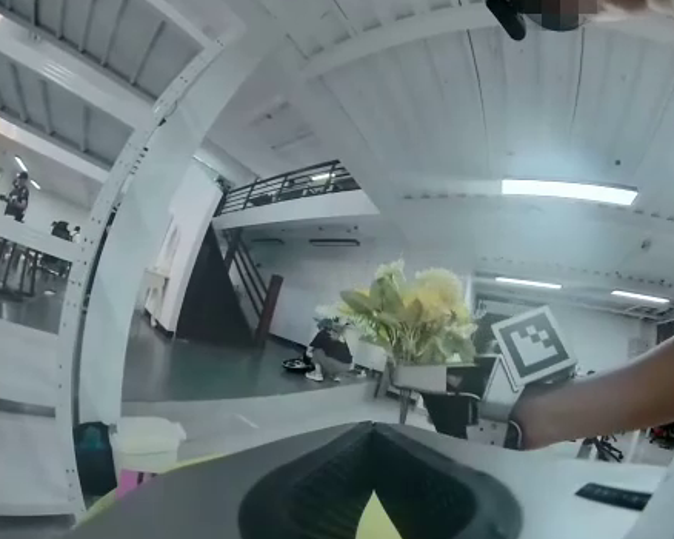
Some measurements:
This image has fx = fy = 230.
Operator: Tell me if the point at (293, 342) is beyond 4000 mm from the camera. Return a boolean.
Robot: True
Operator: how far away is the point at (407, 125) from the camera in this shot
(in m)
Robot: 1.967 m.
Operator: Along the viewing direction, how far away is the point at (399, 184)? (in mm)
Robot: 2830 mm.
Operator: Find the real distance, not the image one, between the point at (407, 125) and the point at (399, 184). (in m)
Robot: 0.916 m.
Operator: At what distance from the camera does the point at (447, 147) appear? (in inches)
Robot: 79.4 in.
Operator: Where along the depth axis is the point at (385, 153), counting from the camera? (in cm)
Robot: 241.9 cm.
